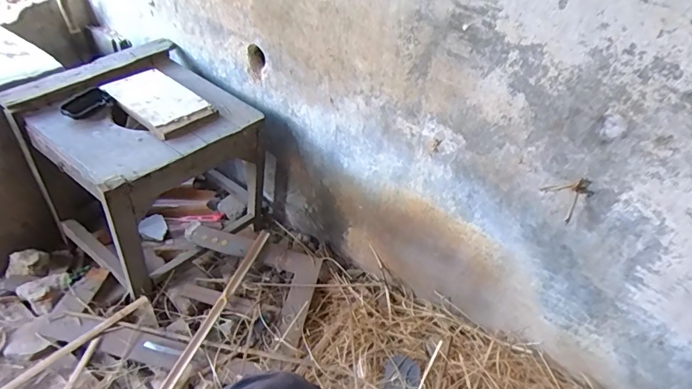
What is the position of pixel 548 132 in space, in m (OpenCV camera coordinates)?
(0.363, -0.110, 0.755)

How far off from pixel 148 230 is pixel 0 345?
43.7 cm

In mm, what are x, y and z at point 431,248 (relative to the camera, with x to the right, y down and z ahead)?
(218, 139, 1082)

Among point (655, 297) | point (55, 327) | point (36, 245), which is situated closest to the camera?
point (655, 297)

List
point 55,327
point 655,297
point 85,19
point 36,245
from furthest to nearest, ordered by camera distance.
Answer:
point 85,19 > point 36,245 > point 55,327 > point 655,297

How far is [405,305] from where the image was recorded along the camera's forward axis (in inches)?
46.64

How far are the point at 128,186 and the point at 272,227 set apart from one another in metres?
0.58

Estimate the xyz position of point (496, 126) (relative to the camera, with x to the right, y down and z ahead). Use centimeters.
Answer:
(28.6, -13.0, 80.5)

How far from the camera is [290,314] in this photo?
44.71 inches

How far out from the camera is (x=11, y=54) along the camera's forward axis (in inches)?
44.07

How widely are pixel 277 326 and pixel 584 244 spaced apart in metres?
0.74

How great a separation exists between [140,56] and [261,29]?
408mm

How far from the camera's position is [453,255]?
1.05 m

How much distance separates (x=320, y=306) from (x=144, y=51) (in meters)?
0.88

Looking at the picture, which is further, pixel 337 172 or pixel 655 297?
pixel 337 172

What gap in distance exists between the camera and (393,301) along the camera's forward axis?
1200 millimetres

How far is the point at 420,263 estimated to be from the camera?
3.717ft

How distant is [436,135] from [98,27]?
118.3 centimetres

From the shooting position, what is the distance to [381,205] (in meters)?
1.09

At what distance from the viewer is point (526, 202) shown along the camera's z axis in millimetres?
853

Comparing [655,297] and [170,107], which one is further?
[170,107]

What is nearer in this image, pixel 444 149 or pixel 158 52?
pixel 444 149

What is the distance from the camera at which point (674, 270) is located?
0.75 metres
